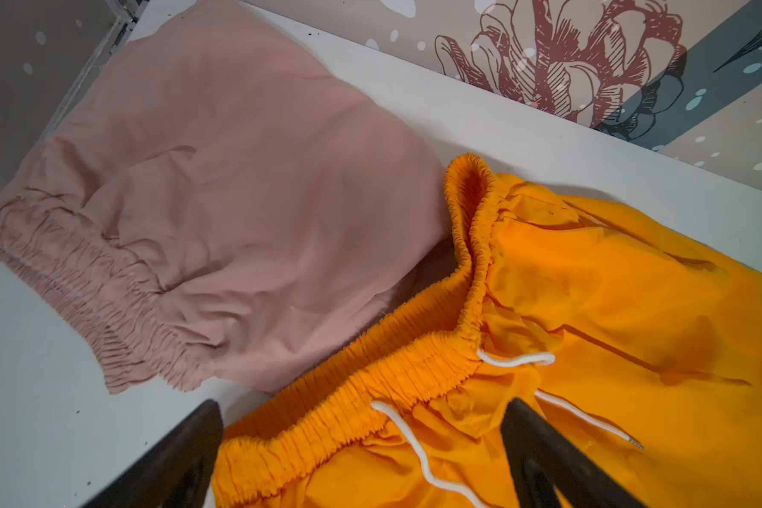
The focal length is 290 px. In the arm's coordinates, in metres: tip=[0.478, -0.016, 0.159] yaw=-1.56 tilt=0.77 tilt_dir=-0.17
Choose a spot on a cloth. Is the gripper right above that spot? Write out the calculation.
Cloth: pixel (221, 218)
Spot straight below the gripper: (328, 373)
Error right in the image ≈ -0.081 m
Error up in the image ≈ 0.102 m
Image right, in the arm's axes = (cos(yaw), sin(yaw)) = (cos(-1.56), sin(-1.56)) = (0.011, -1.000)
Image up, in the arm's axes = (-sin(yaw), cos(yaw)) = (1.000, 0.011)
Move = error right * image right + error up * image up = -0.081 * (0.011, -1.000) + 0.102 * (1.000, 0.011) = (0.101, 0.082) m
Target = tip + move = (0.478, -0.016) + (0.101, 0.082) = (0.579, 0.066) m
Length of the move = sqrt(0.101^2 + 0.082^2) = 0.130 m
Lined up (within 0.02 m)? 0.130 >= 0.02, so no
